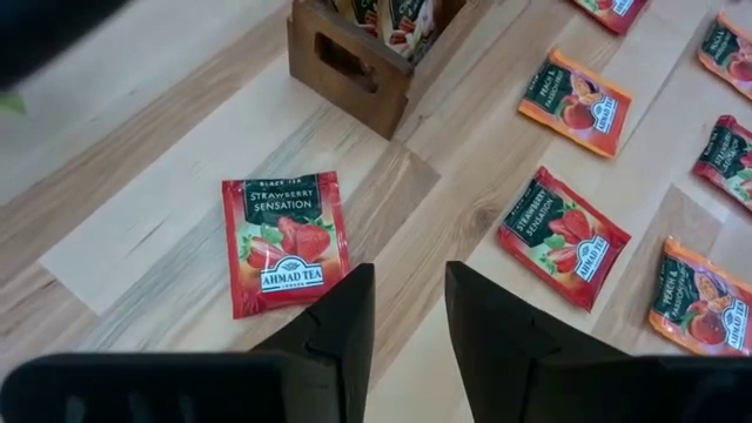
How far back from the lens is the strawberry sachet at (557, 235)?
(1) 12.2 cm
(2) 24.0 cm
2
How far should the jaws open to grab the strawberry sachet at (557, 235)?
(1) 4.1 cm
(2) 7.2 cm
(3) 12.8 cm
2
